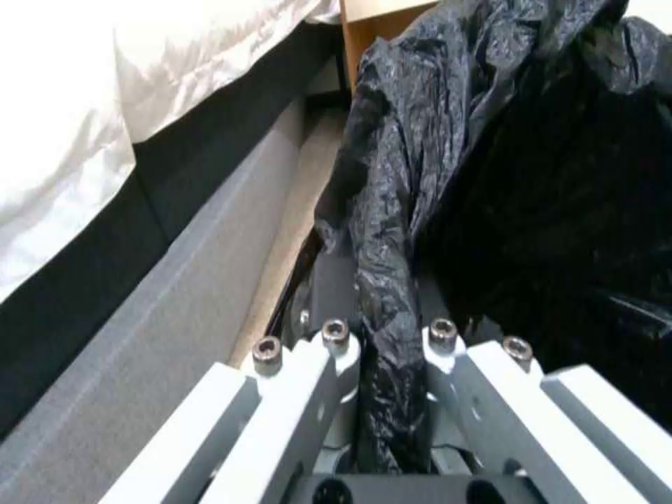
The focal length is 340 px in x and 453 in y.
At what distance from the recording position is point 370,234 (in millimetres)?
105

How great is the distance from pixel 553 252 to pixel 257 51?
0.616 m

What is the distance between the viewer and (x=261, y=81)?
0.714 meters

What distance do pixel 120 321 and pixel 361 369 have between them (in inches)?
16.79

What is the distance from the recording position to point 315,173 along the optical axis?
1.014 m

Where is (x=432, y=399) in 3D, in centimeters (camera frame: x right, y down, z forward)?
(2.7, 3.0, 9.3)

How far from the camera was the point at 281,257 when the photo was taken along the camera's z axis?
2.532ft

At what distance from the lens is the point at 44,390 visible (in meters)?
0.353

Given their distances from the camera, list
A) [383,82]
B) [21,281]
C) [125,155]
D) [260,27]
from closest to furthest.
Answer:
[383,82] < [21,281] < [125,155] < [260,27]

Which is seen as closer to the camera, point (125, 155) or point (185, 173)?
point (125, 155)

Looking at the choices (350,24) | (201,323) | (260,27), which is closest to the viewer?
(201,323)

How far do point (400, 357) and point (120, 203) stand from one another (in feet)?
1.446

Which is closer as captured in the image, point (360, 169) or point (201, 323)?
point (360, 169)

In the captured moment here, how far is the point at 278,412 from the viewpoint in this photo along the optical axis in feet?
0.234

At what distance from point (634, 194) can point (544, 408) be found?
0.417 feet

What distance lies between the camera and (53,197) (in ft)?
1.021

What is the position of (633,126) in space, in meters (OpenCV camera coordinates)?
(0.120, -0.038, 0.135)

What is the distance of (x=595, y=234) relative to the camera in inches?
6.31

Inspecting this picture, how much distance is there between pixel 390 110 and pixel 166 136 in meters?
0.455

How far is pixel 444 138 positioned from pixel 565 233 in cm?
9.3

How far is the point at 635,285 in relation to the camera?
0.160 meters

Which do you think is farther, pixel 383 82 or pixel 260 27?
pixel 260 27

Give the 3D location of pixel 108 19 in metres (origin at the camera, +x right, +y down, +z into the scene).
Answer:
(-0.232, -0.178, 0.343)
